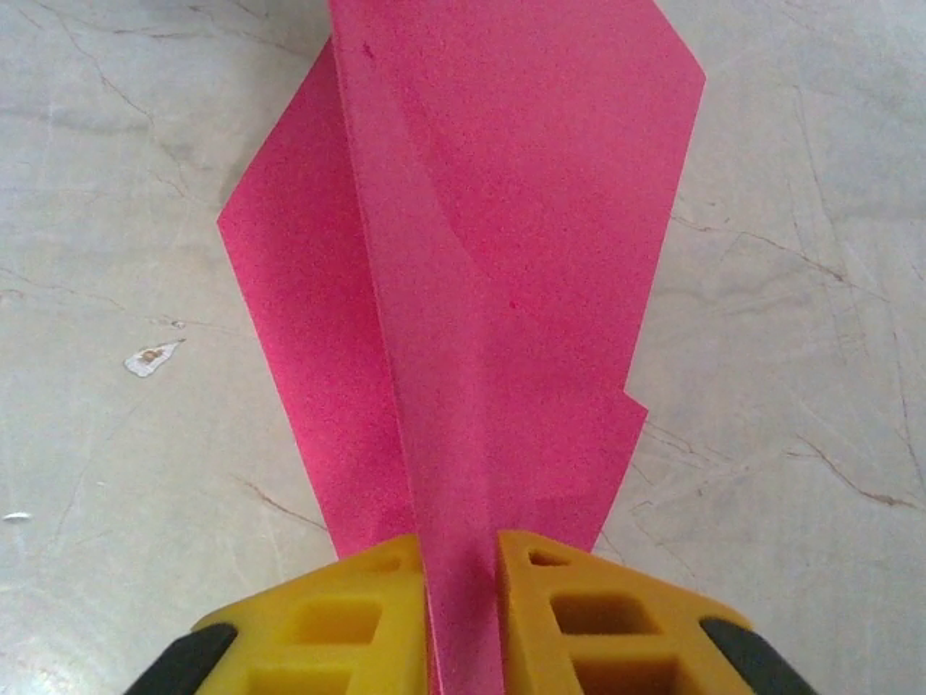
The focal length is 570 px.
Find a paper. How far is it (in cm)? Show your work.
Pixel: (518, 131)
Edge pixels: (244, 294), (630, 361)
Size in the image = √((630 - 244)² + (361 - 294)²) = 392 px
Actual size ≈ 8.5 cm
Depth = focal length × actual size / size in the image = 570 × 8.5 / 392 = 12.4 cm
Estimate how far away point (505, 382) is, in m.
0.119
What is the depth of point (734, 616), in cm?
6.4
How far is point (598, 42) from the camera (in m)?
0.147
